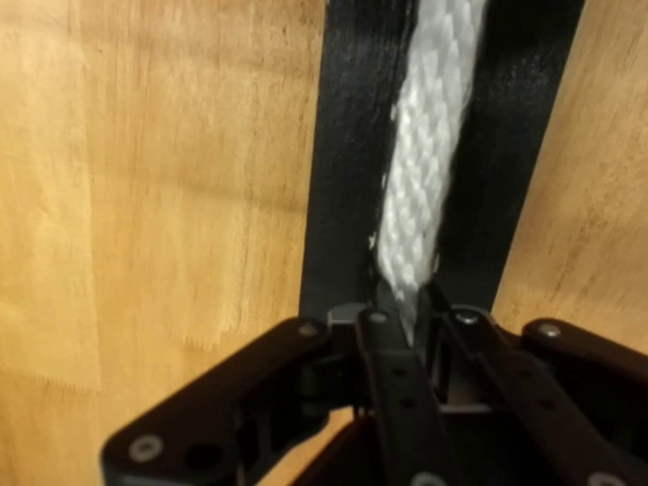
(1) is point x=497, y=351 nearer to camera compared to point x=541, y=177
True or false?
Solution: true
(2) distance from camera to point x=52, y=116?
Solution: Point x=52, y=116 sits about 23.7 cm away.
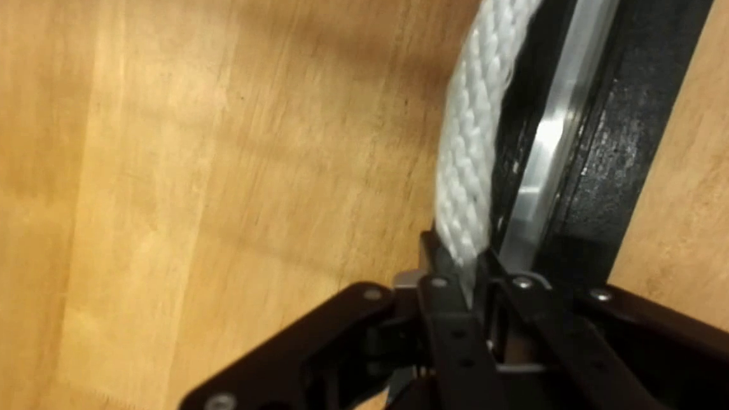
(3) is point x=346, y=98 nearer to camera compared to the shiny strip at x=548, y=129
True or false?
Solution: false
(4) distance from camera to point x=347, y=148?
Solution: Point x=347, y=148 sits about 24.0 cm away.
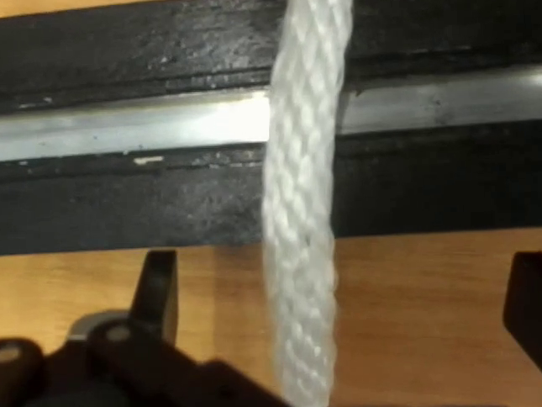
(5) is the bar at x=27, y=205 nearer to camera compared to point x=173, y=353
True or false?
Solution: false
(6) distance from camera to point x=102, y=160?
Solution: Point x=102, y=160 sits about 16.8 cm away.
